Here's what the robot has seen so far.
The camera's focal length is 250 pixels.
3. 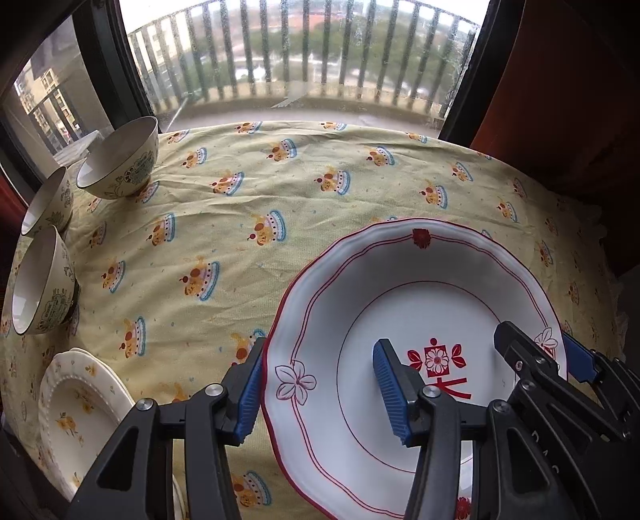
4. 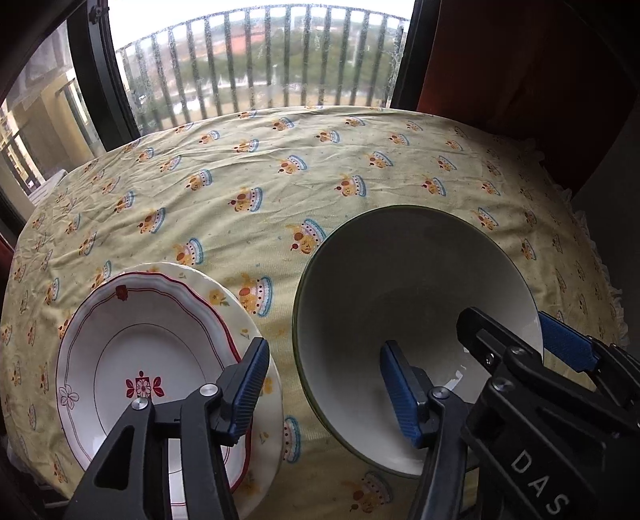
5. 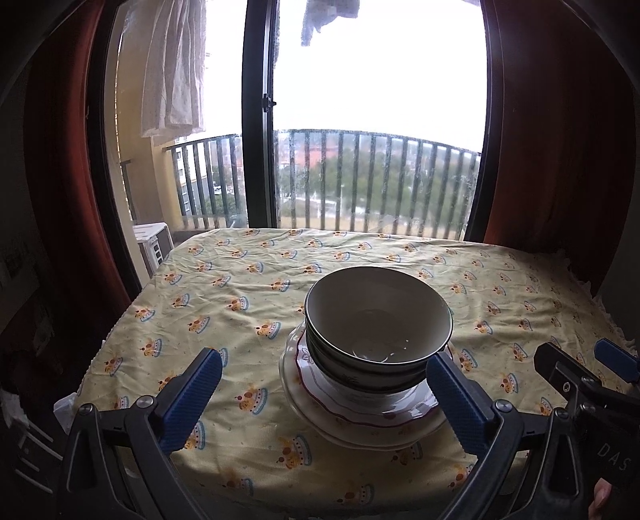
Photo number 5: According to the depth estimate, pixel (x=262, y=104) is 565 millimeters from the camera.
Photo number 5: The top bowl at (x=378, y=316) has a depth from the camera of 235 millimeters.
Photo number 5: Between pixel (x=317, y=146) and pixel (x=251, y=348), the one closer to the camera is pixel (x=251, y=348).
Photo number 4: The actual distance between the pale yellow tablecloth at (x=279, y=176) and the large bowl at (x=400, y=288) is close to 208 millimeters.
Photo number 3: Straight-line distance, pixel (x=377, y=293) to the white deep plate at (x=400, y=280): 16 millimeters.
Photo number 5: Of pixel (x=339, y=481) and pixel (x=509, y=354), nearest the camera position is pixel (x=339, y=481).
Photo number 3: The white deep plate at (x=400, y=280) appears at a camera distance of 137 millimeters.
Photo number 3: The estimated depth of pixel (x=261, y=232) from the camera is 219 millimeters.
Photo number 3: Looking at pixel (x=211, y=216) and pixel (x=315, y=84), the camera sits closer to pixel (x=211, y=216).
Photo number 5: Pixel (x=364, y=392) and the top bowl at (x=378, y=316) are 84 millimeters apart.
